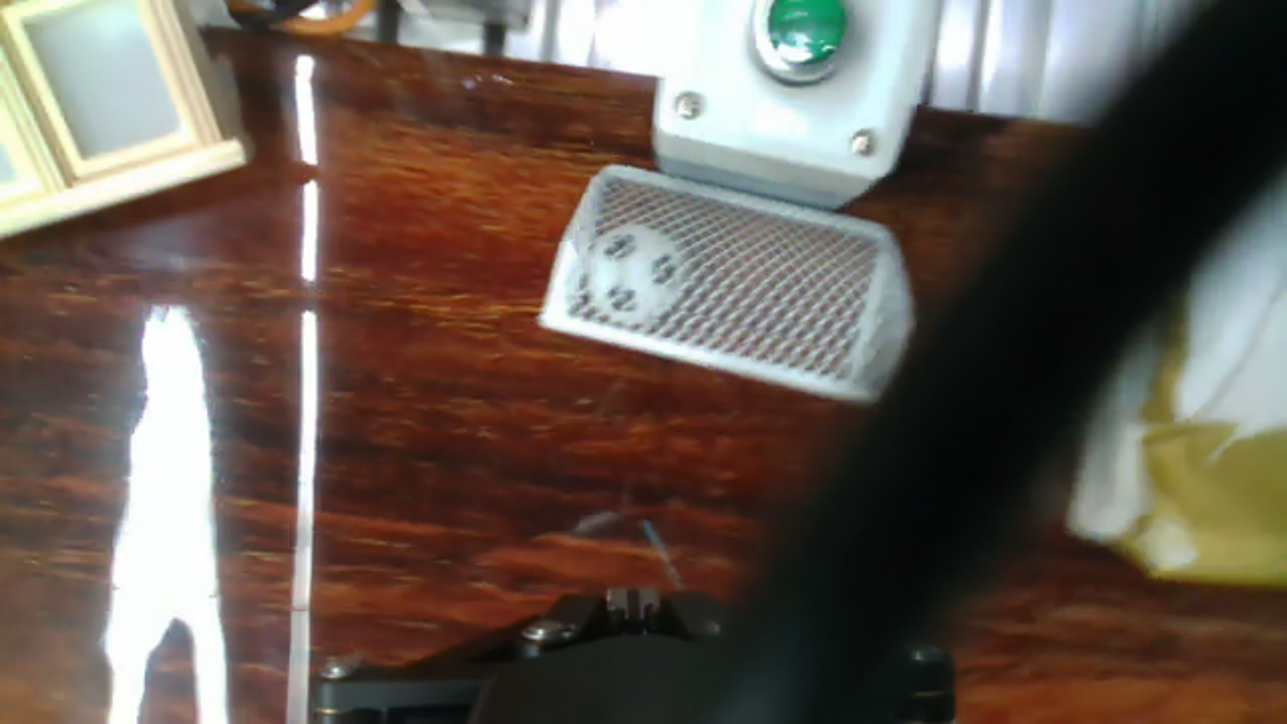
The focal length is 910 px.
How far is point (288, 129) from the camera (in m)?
0.338
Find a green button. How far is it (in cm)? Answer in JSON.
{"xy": [815, 47], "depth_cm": 25.1}
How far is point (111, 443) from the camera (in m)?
0.343
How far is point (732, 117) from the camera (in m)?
0.264
